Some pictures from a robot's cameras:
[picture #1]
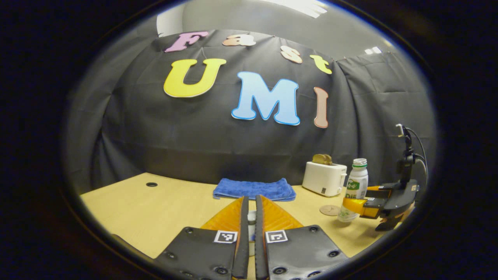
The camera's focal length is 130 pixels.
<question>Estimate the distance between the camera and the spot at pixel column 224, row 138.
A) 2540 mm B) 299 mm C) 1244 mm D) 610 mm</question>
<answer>D) 610 mm</answer>
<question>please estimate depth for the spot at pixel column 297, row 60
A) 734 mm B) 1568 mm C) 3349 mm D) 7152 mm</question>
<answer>A) 734 mm</answer>
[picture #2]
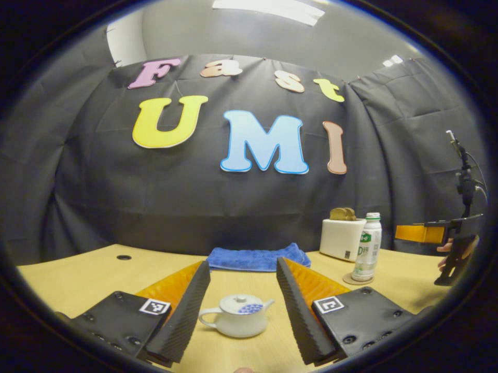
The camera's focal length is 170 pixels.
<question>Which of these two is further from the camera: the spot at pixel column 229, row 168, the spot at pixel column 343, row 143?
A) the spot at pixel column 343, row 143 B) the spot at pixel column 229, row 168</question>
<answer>A) the spot at pixel column 343, row 143</answer>
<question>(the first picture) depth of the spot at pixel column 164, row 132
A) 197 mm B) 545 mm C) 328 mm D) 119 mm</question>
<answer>B) 545 mm</answer>
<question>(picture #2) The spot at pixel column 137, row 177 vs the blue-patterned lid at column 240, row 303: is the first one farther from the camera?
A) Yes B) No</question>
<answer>A) Yes</answer>
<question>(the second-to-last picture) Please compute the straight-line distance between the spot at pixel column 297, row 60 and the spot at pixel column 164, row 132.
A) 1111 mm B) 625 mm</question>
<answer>A) 1111 mm</answer>
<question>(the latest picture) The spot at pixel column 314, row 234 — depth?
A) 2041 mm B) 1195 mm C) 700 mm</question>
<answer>C) 700 mm</answer>
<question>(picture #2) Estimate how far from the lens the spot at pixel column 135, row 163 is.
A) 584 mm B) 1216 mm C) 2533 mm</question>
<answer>A) 584 mm</answer>
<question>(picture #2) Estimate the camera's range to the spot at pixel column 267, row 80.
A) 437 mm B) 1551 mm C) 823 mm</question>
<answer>C) 823 mm</answer>
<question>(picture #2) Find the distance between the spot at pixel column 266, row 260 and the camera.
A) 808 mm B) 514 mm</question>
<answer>B) 514 mm</answer>
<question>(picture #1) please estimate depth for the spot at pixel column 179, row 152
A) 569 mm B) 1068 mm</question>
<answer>A) 569 mm</answer>
